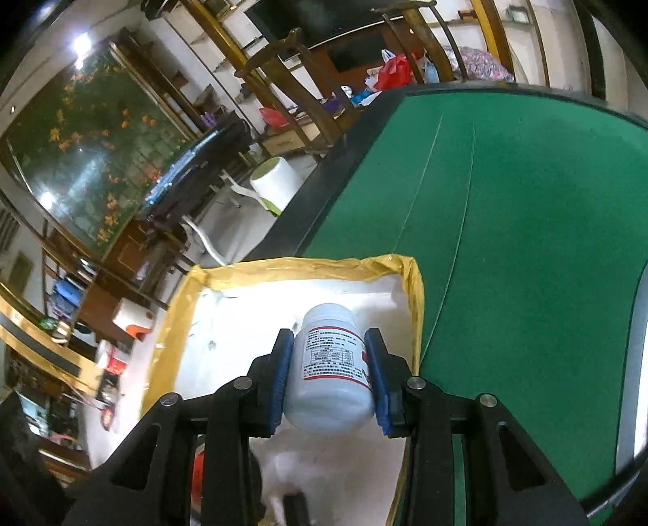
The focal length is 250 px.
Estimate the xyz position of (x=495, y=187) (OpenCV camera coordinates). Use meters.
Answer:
(0.145, -0.073, 0.168)

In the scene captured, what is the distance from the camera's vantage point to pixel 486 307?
129 millimetres

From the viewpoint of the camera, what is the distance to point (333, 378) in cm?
8.1

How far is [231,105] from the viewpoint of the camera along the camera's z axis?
2206 mm

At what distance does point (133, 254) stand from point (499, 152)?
2654 mm

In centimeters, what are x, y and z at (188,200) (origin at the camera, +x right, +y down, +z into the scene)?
(-75.5, -40.4, 118.4)

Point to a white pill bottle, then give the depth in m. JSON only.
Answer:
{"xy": [329, 376], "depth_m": 0.081}

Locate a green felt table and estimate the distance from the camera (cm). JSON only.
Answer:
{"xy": [527, 227], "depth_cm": 13.7}

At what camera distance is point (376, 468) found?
10.3 centimetres

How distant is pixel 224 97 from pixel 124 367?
118.14 inches

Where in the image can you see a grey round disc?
[632, 364]

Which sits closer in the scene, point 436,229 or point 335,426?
point 335,426

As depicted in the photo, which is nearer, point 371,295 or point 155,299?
point 371,295

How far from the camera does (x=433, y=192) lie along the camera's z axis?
198 millimetres

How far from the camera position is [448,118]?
254 mm

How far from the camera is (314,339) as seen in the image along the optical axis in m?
0.100

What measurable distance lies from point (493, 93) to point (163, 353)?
53.4 cm

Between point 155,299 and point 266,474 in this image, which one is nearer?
point 266,474

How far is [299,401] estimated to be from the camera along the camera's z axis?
7.8 centimetres

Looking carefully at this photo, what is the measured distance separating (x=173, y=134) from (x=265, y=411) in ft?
9.993
